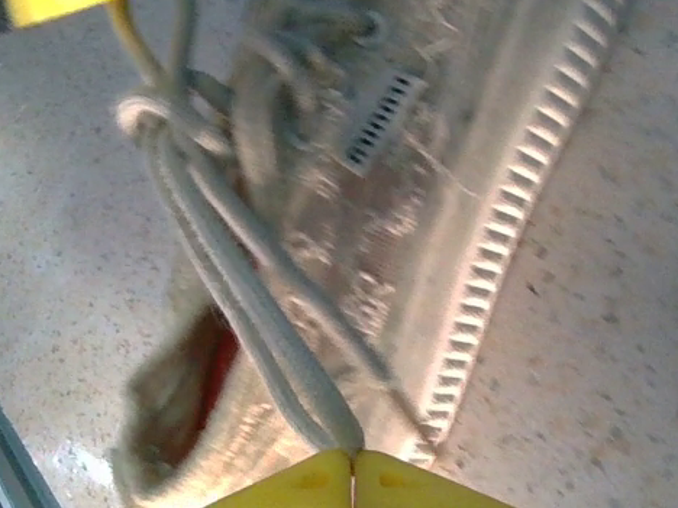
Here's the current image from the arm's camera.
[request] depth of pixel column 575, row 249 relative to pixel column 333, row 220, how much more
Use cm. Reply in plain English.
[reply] The depth gap between pixel column 333, row 220 and the farther pixel column 575, row 249 is 2.2 cm.
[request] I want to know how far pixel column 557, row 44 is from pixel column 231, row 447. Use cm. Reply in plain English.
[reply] Measured in 3D, the distance from pixel column 557, row 44 to pixel column 231, row 447 is 11.5 cm.
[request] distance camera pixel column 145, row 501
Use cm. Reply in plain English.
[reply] The distance from the camera to pixel column 145, row 501 is 11.3 cm.
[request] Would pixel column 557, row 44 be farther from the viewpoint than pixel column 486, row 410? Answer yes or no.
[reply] No
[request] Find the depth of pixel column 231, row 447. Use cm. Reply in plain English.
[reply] Measured from the camera, pixel column 231, row 447 is 11.8 cm away.
